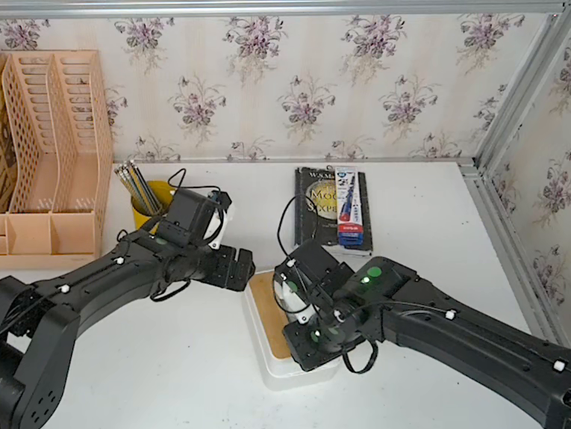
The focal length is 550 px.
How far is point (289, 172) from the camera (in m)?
1.222
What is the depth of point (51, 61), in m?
1.032
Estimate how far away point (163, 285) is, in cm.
69.9
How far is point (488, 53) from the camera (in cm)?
107.3
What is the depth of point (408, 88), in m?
1.146
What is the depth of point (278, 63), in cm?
109.6
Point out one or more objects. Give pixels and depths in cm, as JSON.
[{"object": "white blue pencil box", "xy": [349, 186], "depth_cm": 114.3}, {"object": "pencils in yellow bucket", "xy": [136, 185], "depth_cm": 98.8}, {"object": "black paperback book", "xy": [316, 212], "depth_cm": 112.2}, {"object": "beige plastic desk organizer", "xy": [37, 124], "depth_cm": 117.0}]
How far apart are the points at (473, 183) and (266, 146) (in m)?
0.472
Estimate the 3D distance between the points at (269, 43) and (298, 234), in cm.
37.8
